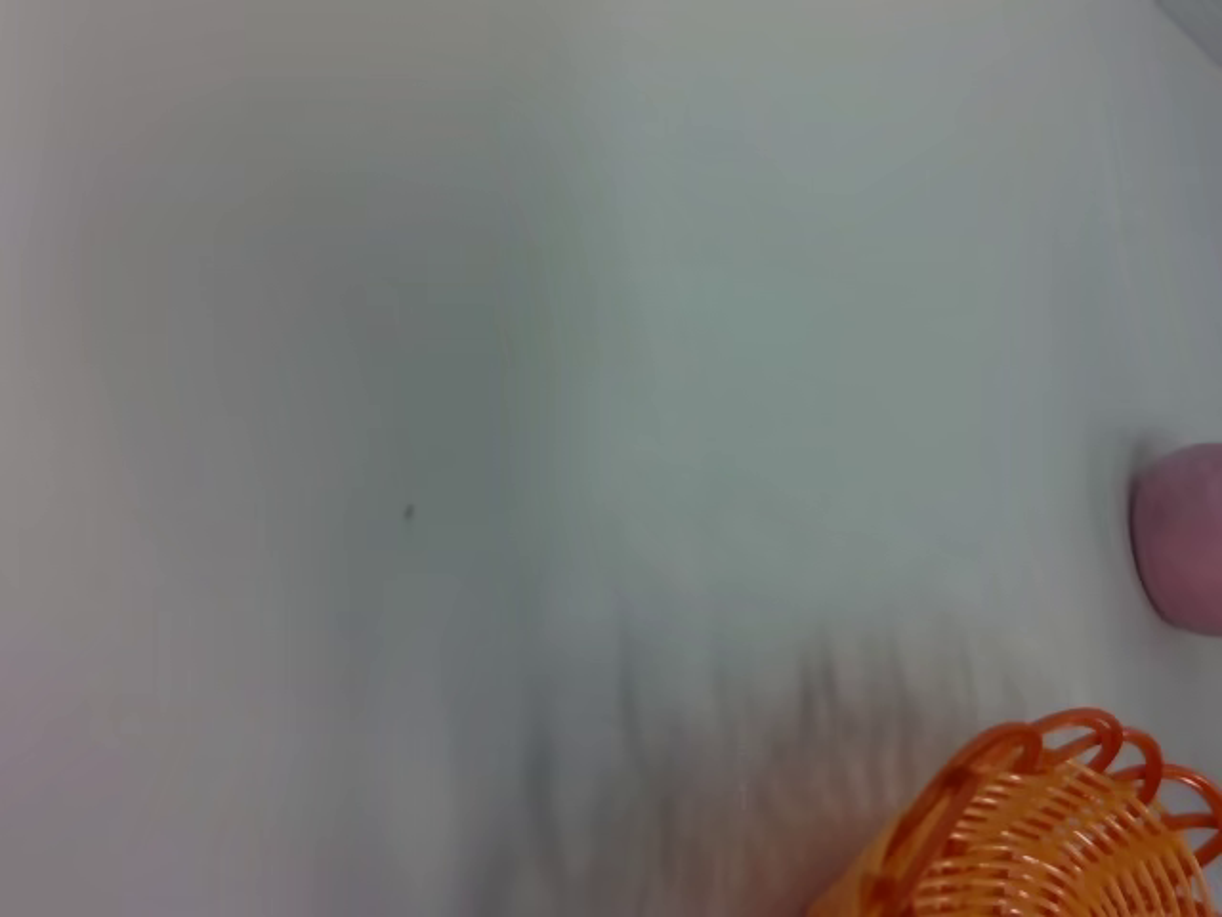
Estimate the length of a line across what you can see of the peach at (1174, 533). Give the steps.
Real span ≈ 5.5 cm
Endpoints: (1174, 449), (1174, 625)
Span in pixels = 625 - 449 = 176 px
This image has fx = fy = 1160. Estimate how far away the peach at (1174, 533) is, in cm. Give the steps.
Distance from the camera = focal length · real span / span in pixels = 1160 · 5.5 / 176 = 36.2 cm
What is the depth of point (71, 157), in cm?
15.4
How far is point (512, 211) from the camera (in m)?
0.210
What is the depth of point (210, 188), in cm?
16.7
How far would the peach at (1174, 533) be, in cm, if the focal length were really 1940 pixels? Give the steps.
Distance from the camera = focal length · real span / span in pixels = 1940 · 5.5 / 176 = 60.6 cm
